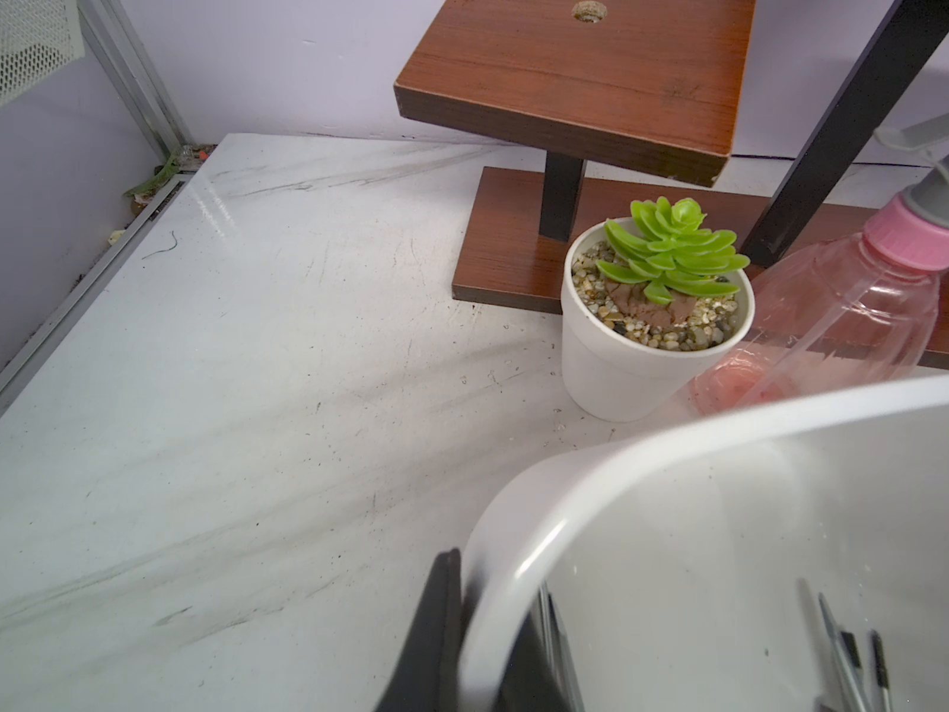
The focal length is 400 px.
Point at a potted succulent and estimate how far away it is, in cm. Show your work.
Pixel: (656, 298)
Endpoints: (588, 229), (697, 374)
Span in the image = sqrt((697 - 588)**2 + (374 - 229)**2) = 181 px
True span ~ 9.0 cm
Depth = focal length * true span / span in the image = 400 * 9.0 / 181 = 19.9 cm
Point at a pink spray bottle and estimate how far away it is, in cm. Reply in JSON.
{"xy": [846, 302], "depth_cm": 17.9}
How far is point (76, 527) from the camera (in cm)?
22.3
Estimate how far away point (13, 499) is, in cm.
23.2
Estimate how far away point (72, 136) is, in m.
0.373
